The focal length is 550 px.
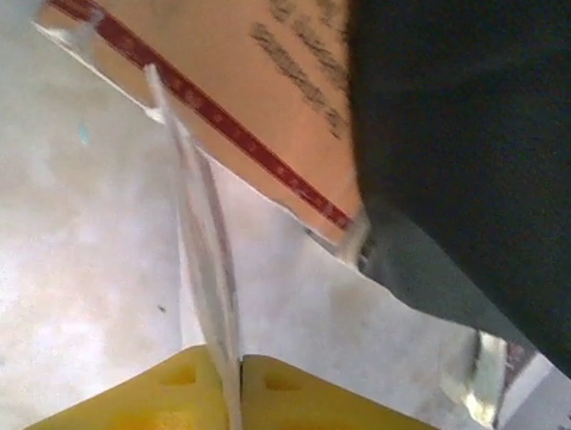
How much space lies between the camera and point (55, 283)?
0.142 m

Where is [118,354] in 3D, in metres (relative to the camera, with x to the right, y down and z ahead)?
(-0.053, 0.044, 0.173)

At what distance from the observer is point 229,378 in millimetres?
80

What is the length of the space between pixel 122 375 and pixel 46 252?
0.208ft

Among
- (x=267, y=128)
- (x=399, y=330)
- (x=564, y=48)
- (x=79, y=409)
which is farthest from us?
(x=399, y=330)

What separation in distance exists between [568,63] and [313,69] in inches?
2.08

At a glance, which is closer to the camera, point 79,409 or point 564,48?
point 79,409

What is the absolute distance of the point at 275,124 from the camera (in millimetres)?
133

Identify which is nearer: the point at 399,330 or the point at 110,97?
the point at 110,97

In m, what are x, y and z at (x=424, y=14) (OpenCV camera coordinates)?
(0.029, -0.042, 0.117)

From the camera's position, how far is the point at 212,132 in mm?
121

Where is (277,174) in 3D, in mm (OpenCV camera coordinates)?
(-2, -10, 142)

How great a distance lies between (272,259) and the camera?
7.98 inches

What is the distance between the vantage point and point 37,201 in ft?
0.412

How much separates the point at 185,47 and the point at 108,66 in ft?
0.053

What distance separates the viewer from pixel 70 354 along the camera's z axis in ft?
0.523

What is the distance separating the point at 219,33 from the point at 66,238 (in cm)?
6.6

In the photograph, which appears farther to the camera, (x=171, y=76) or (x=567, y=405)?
(x=567, y=405)

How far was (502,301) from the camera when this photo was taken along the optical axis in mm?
139

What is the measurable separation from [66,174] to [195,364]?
0.215 feet

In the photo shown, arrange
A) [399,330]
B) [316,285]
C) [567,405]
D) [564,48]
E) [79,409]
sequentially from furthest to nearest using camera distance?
1. [567,405]
2. [399,330]
3. [316,285]
4. [564,48]
5. [79,409]

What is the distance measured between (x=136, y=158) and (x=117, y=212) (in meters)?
0.016

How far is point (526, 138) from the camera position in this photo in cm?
11.8
